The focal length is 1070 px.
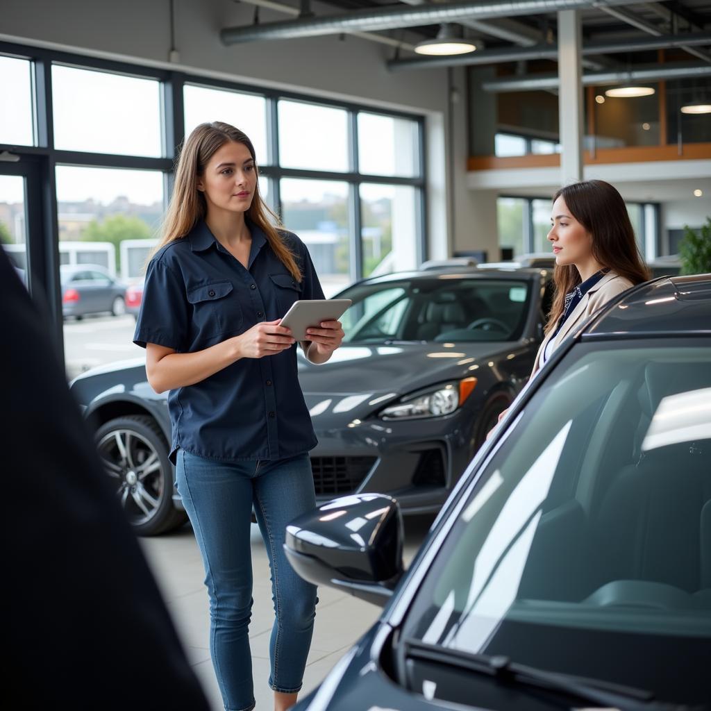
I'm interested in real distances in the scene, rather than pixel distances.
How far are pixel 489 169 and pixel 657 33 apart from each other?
3.17 m

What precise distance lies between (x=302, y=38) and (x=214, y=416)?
32.1 ft

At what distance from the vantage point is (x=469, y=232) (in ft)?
49.8

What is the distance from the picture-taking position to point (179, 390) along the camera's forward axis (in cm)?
274

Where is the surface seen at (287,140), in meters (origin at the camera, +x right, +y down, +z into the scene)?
(-0.76, -2.41, 11.94)

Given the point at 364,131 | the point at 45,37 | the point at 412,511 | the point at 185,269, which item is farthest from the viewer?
the point at 364,131

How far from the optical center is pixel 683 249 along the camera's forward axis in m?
9.39

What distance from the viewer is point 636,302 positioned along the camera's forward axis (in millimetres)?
2053

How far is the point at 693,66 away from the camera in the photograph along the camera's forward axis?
13.5 m

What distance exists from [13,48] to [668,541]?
8.00m

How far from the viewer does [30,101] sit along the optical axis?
346 inches

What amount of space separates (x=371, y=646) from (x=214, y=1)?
9853 mm

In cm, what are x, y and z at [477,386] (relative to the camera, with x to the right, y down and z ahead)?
(58, 15, 506)

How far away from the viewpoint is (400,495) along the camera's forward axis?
482 centimetres

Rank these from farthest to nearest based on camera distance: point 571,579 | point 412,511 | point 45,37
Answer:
point 45,37, point 412,511, point 571,579

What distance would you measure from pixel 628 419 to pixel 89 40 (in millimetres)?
7992

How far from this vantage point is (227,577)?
8.83ft

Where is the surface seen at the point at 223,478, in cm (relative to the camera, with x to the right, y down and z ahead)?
(-33, 31, 267)

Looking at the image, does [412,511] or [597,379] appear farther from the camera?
[412,511]

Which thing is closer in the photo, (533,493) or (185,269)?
(533,493)

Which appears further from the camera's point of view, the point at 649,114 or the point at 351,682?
the point at 649,114

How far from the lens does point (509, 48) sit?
1261cm

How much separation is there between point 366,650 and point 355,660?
0.02 meters
